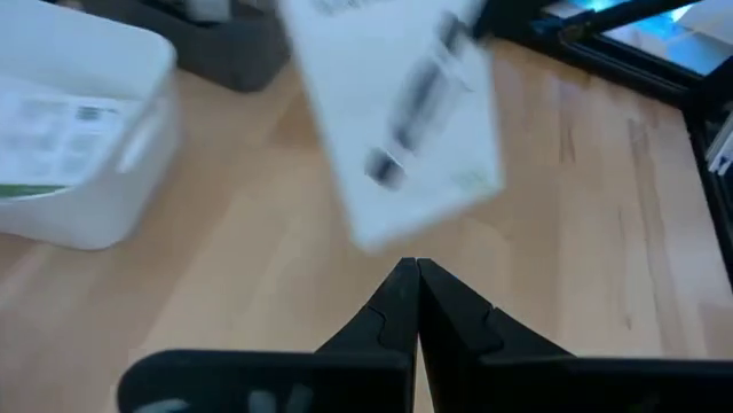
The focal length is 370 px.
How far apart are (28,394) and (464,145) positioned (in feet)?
0.884

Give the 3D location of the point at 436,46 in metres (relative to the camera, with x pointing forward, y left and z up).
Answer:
(0.168, -0.030, 0.075)

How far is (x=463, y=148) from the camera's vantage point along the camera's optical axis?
0.184 m

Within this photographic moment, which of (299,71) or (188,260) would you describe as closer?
(188,260)

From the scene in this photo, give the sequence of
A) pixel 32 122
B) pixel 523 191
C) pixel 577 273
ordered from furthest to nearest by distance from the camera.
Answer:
pixel 523 191, pixel 577 273, pixel 32 122

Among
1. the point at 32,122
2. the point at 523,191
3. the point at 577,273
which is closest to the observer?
the point at 32,122

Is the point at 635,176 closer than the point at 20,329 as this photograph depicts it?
No

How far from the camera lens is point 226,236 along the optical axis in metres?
0.273

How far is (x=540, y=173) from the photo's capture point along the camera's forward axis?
0.383m

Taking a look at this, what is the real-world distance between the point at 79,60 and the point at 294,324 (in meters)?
0.246

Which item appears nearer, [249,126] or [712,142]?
[249,126]

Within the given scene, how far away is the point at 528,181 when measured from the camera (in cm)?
37.3

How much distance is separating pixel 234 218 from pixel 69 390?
0.138 metres

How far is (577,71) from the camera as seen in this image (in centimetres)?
50.3

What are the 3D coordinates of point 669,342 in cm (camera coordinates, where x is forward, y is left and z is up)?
(31.4, -25.6, -11.3)

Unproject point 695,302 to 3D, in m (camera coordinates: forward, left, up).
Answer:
(0.343, -0.305, -0.085)

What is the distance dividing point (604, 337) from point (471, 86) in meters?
0.250

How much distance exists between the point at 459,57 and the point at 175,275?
0.731 ft

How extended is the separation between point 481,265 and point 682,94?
0.440m

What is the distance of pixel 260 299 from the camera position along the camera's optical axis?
0.837 ft

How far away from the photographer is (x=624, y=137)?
0.451 metres

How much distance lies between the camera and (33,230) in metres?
0.219

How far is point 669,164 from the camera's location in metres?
0.443
